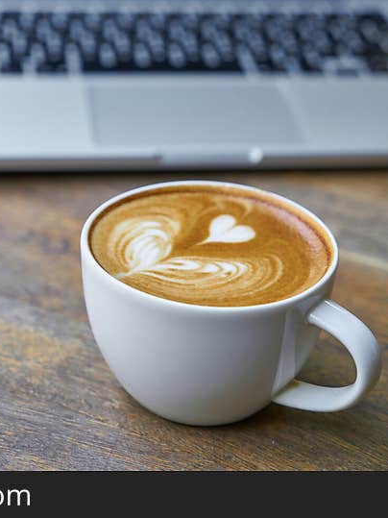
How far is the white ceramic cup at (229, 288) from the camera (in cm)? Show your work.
Edges: (93, 338), (376, 338)
True span ≈ 12.0 cm
Span in pixels = 376 - 93 = 283 px
Focal length ≈ 920 px
Distance = focal length · true span / span in pixels = 920 · 12.0 / 283 = 39.0 cm
